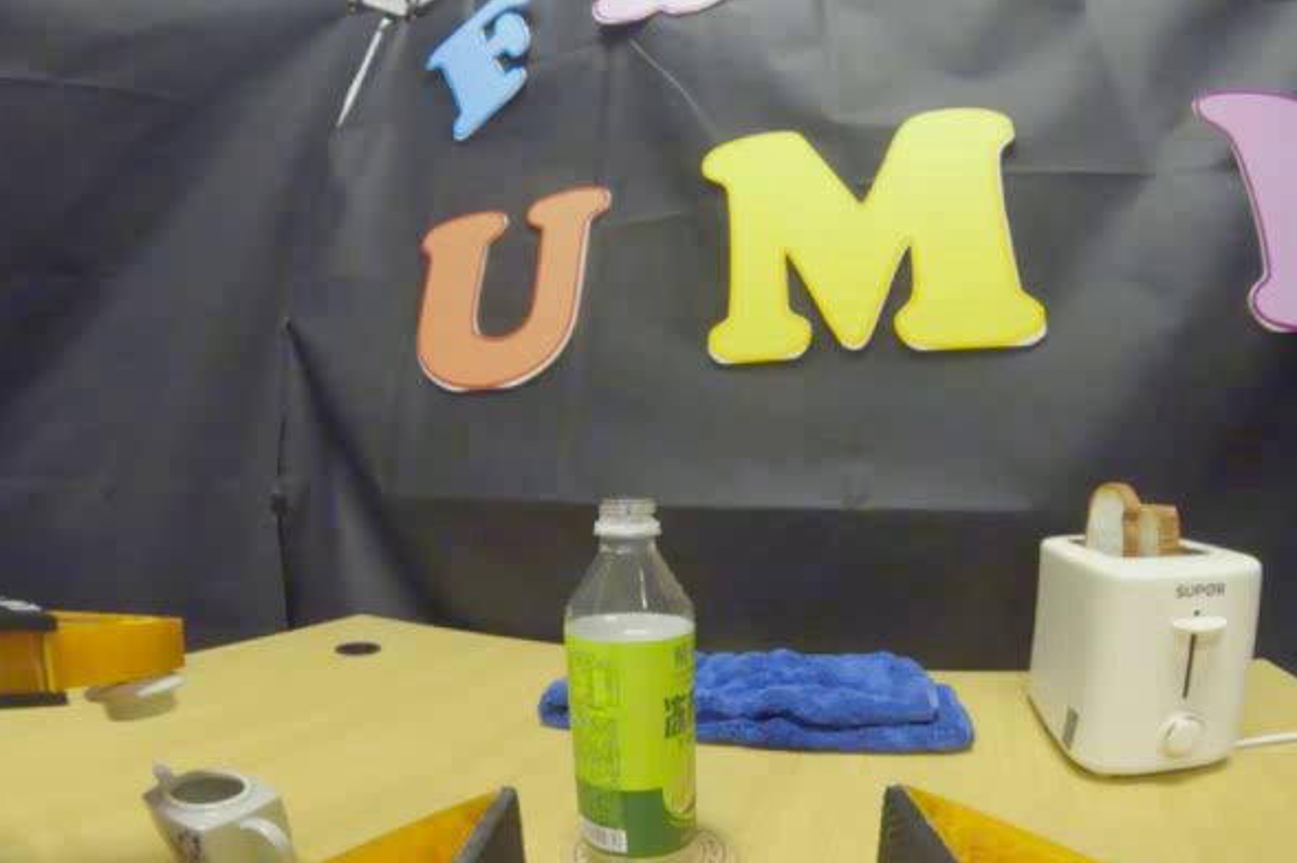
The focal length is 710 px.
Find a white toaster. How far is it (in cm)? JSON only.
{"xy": [1143, 626], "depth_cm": 35.6}
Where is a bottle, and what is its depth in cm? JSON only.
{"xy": [624, 621], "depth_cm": 30.3}
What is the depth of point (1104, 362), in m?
0.57
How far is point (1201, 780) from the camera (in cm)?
34.0
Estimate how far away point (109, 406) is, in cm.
83.5
